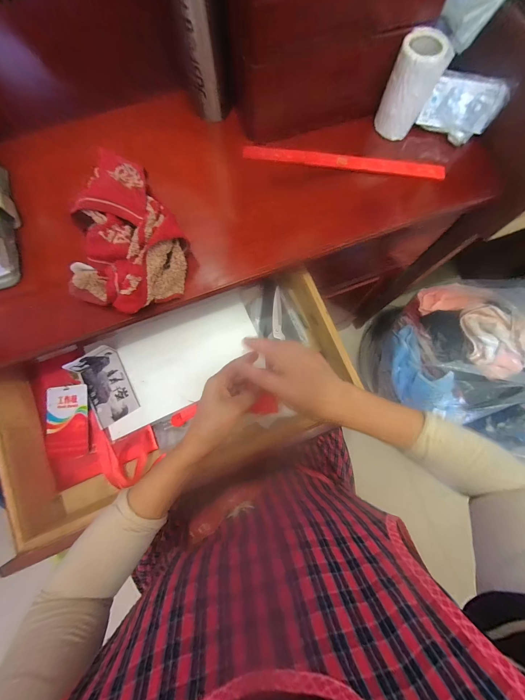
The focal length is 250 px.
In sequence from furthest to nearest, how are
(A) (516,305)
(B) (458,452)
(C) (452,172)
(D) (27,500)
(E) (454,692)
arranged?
(A) (516,305), (C) (452,172), (D) (27,500), (B) (458,452), (E) (454,692)

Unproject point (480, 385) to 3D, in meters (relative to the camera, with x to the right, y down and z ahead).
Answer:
(0.548, 0.088, 0.631)

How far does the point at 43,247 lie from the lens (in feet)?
1.361

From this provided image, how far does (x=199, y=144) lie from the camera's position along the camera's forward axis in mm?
509

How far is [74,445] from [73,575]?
0.224 meters

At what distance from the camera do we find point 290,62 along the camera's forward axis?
354mm

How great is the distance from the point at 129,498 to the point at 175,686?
0.554 ft

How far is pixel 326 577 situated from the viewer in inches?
7.43

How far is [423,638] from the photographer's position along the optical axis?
153 millimetres

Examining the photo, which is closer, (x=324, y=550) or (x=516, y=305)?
(x=324, y=550)

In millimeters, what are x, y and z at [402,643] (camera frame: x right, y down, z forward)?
(87, 181, 155)

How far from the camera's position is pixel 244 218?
685 millimetres

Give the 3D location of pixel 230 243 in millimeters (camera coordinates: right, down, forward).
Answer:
(-92, -306, 726)

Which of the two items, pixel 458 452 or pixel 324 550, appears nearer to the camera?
pixel 324 550

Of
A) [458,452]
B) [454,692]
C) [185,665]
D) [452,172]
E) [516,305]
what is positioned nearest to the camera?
[454,692]

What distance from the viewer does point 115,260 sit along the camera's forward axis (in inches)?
13.06

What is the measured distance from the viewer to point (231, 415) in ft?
0.957

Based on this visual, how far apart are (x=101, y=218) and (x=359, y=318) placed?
883mm

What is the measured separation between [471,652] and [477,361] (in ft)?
2.168

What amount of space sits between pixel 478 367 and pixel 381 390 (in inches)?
10.41

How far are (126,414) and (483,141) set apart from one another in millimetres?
762

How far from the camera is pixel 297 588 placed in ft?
0.612

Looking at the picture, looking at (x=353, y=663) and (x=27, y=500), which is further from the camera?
(x=27, y=500)
